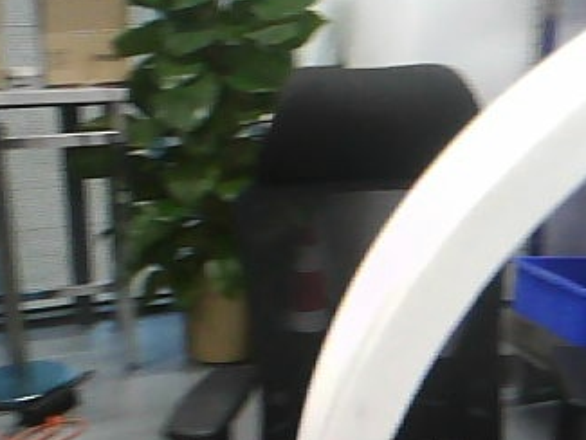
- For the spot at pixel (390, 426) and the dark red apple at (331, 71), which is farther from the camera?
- There isn't a dark red apple in this view.
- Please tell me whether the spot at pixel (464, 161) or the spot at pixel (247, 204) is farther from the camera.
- The spot at pixel (247, 204)
